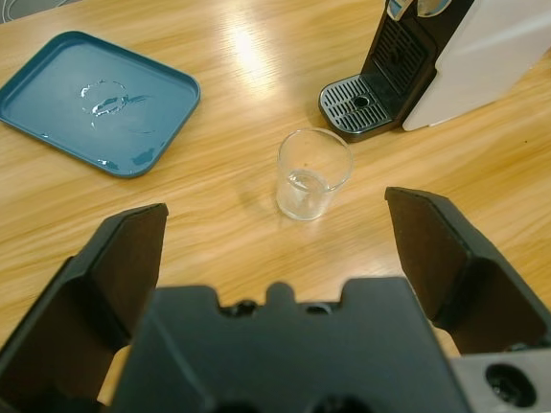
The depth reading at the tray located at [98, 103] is 37.9 centimeters.
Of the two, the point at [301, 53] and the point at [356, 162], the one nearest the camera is the point at [356, 162].
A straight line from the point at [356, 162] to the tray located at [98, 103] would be 34.7 centimeters long.
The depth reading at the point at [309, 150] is 33.0 centimeters.
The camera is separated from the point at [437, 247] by 8.6 centimeters.
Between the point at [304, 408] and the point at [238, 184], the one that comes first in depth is the point at [304, 408].
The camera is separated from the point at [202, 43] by 43.8 centimeters.
